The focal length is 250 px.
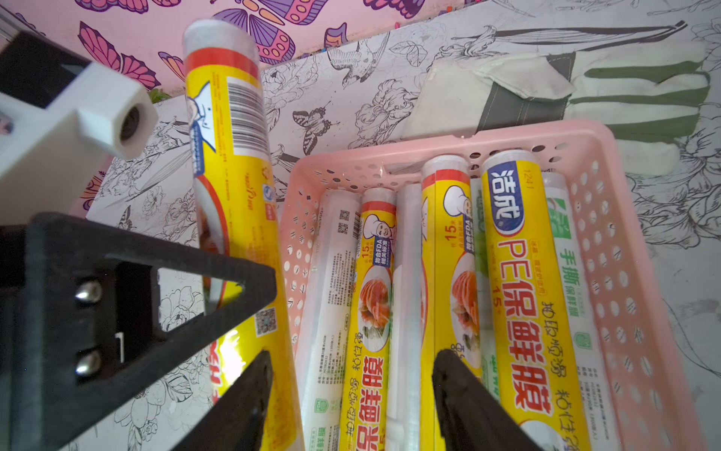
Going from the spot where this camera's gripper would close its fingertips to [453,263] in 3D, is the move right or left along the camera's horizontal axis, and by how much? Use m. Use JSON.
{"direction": "right", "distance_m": 0.068}

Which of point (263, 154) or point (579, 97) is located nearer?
point (263, 154)

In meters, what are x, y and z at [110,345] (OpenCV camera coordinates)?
(-0.078, 0.037, 0.081)

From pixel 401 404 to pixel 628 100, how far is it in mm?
325

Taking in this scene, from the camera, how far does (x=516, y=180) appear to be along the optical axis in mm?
180

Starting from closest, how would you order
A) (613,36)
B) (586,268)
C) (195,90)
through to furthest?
1. (195,90)
2. (586,268)
3. (613,36)

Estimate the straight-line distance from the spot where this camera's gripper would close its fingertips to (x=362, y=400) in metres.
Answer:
0.14

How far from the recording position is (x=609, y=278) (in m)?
0.17

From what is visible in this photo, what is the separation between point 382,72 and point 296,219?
0.27m

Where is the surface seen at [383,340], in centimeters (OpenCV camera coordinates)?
(2.5, 9.6, 21.8)

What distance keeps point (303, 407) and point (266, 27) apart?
54.9 centimetres

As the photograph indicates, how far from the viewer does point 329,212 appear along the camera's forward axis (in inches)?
10.50

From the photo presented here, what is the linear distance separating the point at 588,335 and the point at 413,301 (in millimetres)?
113

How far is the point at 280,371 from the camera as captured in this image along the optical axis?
11.5cm

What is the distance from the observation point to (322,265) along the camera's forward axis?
24.7 centimetres

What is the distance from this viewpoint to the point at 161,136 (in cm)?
54.2

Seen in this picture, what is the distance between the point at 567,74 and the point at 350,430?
1.268ft

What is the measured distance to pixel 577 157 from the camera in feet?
0.64

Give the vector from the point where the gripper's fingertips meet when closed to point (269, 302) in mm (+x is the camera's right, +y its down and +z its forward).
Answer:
(-37, -18, 15)

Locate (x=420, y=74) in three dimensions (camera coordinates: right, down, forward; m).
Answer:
(0.094, -0.190, 0.354)

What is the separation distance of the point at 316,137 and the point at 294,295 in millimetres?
230

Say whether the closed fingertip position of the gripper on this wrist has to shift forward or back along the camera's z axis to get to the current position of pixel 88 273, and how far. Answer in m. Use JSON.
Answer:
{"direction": "back", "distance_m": 0.018}

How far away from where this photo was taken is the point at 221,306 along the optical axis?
99 mm

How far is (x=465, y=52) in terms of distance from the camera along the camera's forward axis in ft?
1.12

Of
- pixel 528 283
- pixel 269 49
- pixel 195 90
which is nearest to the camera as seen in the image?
pixel 195 90

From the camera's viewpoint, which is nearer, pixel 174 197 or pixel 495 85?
pixel 495 85

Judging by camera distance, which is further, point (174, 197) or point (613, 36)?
point (174, 197)
